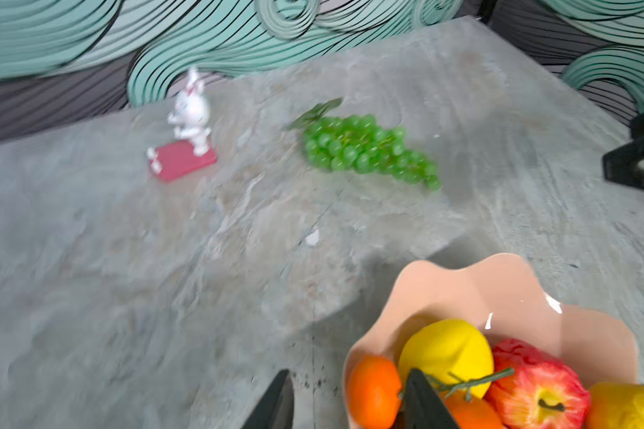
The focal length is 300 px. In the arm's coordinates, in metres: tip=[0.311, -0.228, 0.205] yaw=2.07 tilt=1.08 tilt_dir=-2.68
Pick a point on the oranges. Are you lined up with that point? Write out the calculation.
Oranges: at (373, 391)
Spot straight below the gripper: (330, 414)
Error right in the picture ≈ 0.025 m
Error up in the picture ≈ 0.008 m
Picture right, in the arm's axes = (cos(yaw), sin(yaw)) = (cos(2.07), sin(2.07)) = (-0.479, 0.878)
Picture up, in the arm's axes = (-sin(yaw), cos(yaw)) = (-0.878, -0.479)
Move = error right × picture right + error up × picture up = 0.025 × (-0.479, 0.878) + 0.008 × (-0.878, -0.479) = (-0.019, 0.018) m
Goal = tip + move = (0.311, -0.228) + (-0.019, 0.018) = (0.292, -0.210) m
Distance to move = √((-0.019)² + 0.018²) = 0.026 m
Lined up (within 0.02 m)? 0.026 ≥ 0.02, so no
